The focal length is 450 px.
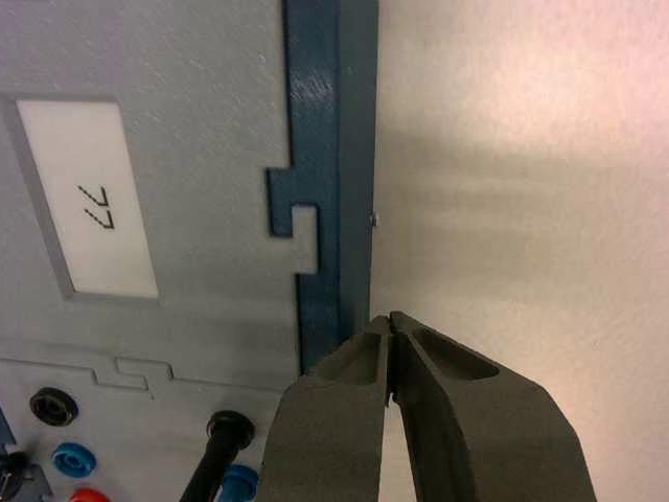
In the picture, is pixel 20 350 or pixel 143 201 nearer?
pixel 143 201

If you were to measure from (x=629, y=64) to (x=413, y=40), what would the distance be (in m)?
0.074

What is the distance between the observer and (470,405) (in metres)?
0.076

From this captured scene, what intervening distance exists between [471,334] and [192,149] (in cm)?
14.6

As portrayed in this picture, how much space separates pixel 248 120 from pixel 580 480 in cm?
8.8

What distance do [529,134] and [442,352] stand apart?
0.326ft

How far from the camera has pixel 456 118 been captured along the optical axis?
6.39 inches

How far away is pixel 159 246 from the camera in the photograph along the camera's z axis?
10.8 centimetres

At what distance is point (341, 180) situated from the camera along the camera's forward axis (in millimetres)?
93

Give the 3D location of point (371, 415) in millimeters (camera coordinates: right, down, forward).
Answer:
(6, 28, 74)

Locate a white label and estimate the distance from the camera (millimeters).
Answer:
(95,199), 106 millimeters

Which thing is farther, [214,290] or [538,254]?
[538,254]

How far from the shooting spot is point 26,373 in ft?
0.450

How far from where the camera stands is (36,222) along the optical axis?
0.112 metres

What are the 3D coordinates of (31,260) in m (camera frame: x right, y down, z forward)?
(-0.077, 0.003, 0.118)

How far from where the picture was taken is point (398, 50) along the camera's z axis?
156 millimetres

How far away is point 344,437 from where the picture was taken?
71mm

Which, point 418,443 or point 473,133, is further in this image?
point 473,133
